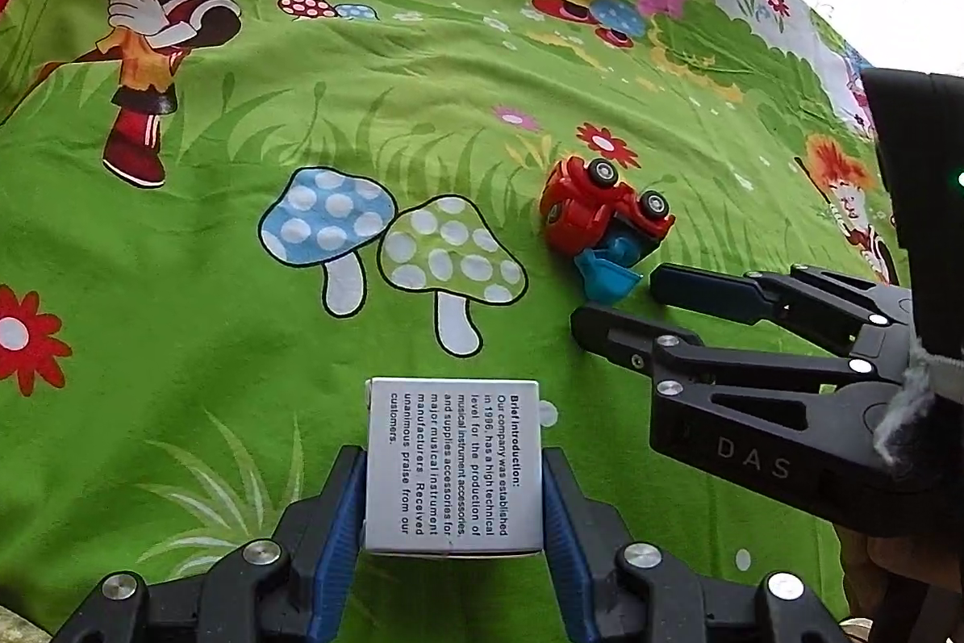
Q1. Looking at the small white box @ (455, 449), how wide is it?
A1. 39 mm

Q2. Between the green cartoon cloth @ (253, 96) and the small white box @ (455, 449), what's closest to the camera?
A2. the small white box

